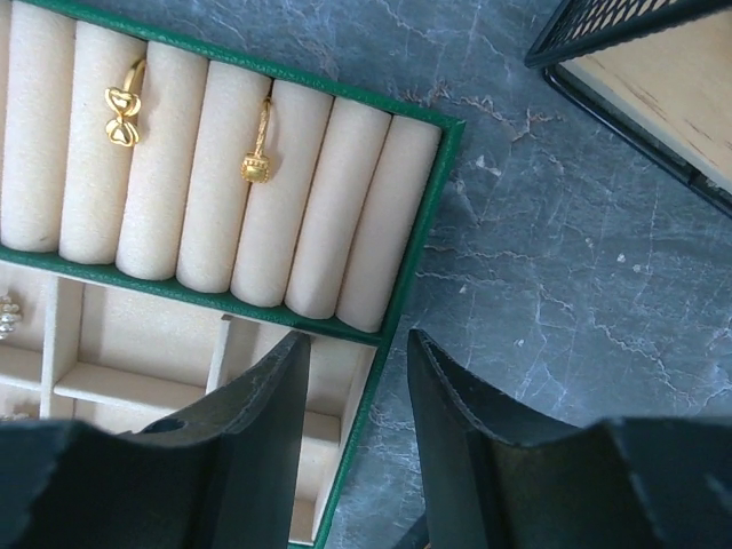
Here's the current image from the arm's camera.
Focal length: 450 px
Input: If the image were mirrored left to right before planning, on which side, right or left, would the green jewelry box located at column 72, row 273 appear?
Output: right
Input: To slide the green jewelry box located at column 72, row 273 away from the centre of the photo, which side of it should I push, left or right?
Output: right
